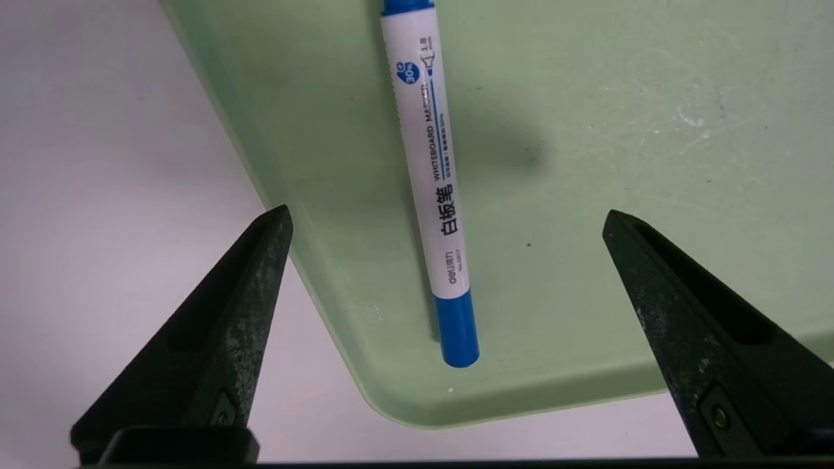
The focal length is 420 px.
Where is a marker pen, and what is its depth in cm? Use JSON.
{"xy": [406, 30], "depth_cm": 11.7}
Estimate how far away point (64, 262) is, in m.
0.181
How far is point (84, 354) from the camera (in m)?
0.208
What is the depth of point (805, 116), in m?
0.141
